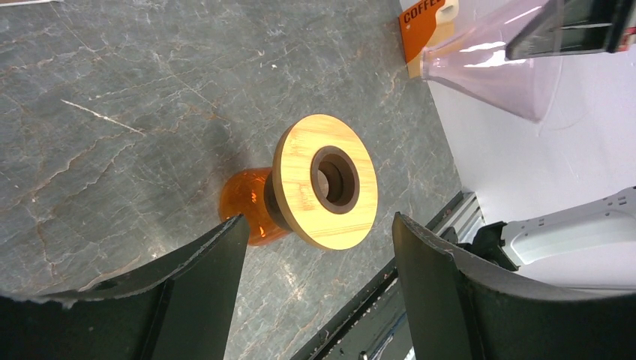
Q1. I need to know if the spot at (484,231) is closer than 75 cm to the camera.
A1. Yes

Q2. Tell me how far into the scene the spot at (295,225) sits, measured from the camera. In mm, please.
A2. 248 mm

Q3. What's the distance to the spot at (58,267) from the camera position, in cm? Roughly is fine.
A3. 25 cm

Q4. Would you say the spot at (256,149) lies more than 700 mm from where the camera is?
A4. No

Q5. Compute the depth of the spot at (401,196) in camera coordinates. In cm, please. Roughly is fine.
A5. 62 cm

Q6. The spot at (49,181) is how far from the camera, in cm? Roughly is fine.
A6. 26 cm

